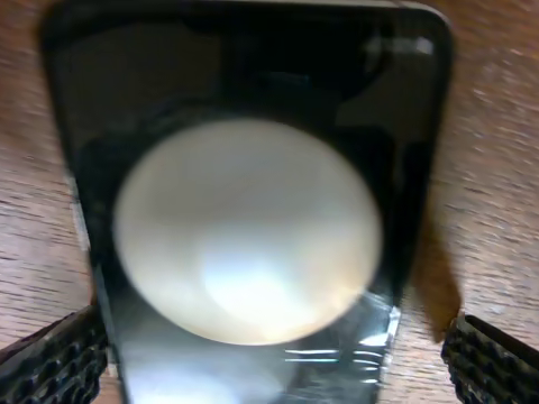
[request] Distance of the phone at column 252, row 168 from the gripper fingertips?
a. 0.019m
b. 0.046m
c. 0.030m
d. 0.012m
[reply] b. 0.046m
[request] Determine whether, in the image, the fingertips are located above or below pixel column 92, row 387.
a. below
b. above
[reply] b. above
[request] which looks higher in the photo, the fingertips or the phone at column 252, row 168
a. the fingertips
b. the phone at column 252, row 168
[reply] b. the phone at column 252, row 168
